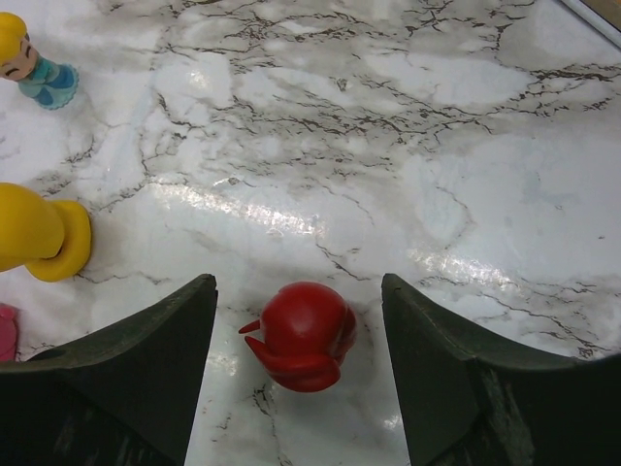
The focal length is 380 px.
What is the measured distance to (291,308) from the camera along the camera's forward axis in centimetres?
12.6

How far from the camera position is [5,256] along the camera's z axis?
0.143 meters

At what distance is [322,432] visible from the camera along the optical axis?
16.3cm

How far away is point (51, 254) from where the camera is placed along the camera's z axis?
0.161m

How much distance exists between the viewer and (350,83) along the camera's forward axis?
18.3cm

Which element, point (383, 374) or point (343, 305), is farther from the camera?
point (383, 374)

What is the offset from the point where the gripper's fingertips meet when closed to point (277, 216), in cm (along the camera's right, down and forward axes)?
(-1.1, -2.9, 2.9)

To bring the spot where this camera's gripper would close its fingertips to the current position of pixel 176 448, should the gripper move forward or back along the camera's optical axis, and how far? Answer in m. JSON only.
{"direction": "back", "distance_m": 0.043}

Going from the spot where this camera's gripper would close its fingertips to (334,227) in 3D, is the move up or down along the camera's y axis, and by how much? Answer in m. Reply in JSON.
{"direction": "up", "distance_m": 0.023}

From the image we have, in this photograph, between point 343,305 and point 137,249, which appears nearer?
point 343,305

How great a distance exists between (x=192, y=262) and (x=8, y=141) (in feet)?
0.410

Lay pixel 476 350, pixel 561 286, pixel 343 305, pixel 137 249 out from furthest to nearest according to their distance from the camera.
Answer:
pixel 137 249 → pixel 561 286 → pixel 343 305 → pixel 476 350

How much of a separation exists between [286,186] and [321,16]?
89mm

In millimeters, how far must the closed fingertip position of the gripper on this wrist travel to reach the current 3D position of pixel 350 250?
35

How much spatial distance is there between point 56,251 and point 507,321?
0.196m

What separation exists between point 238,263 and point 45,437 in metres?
0.121

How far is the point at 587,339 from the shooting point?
15.6 centimetres

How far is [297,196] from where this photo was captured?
0.179 m

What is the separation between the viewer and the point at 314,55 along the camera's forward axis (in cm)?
18.7

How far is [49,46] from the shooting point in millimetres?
206

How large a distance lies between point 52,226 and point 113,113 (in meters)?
0.071

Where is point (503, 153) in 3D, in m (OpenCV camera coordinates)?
(0.086, -0.037, 0.171)

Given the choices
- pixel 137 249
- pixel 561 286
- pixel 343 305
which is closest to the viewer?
pixel 343 305

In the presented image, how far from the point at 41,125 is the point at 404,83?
0.189 meters

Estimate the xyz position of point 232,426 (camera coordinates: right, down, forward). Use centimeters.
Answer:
(-3.6, 8.5, 16.8)

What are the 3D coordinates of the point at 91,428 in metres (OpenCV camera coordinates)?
(-0.039, 0.034, 0.066)
